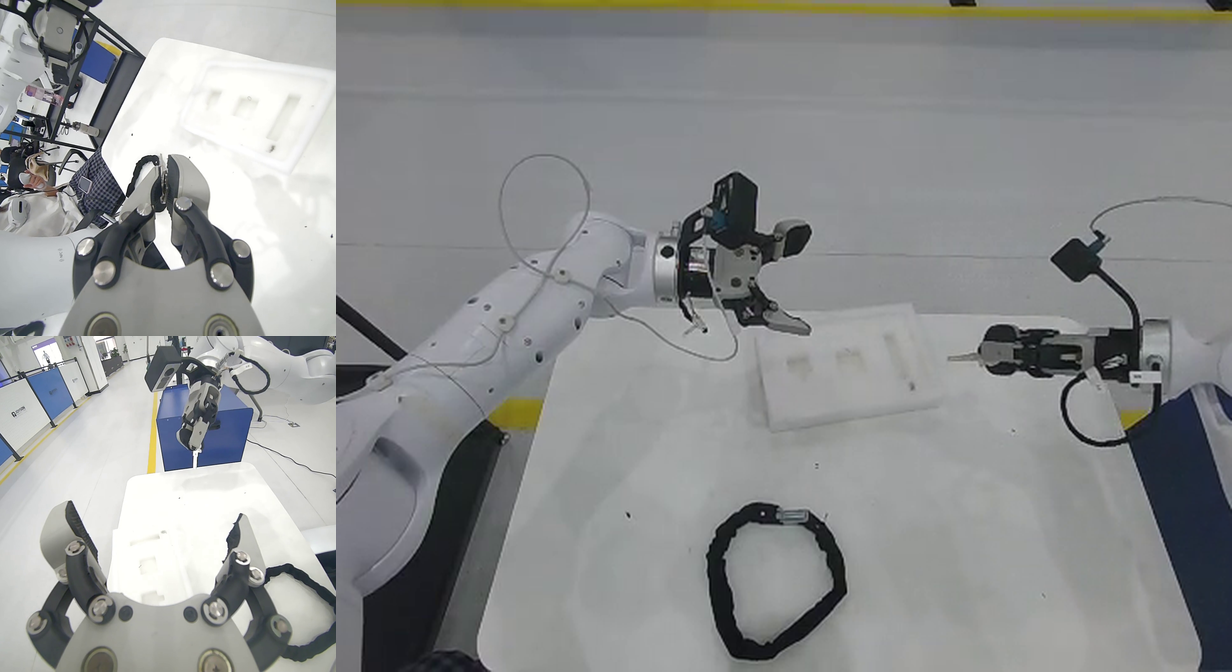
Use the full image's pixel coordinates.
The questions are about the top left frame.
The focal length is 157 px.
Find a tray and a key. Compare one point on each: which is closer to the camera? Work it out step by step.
Tray: at (317, 108), depth ≈ 26.7 cm
Key: at (162, 177), depth ≈ 11.7 cm
Comparison: 11.7 < 26.7
Closer to the camera: key
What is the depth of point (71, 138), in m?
2.665
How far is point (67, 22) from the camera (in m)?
0.214
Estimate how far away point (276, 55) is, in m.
0.908
